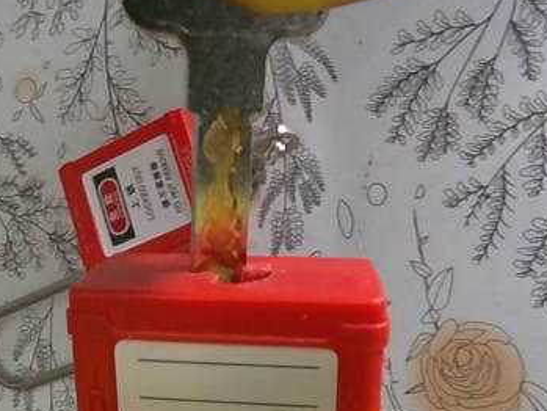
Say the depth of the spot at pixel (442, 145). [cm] 17.6 centimeters
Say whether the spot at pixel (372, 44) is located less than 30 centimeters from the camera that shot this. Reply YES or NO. YES
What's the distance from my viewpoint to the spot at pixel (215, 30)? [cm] 7.0 centimeters
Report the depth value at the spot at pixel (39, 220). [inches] 8.1 inches
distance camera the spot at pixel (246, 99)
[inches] 2.9 inches
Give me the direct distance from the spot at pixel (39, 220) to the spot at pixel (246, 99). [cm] 15.6 centimeters
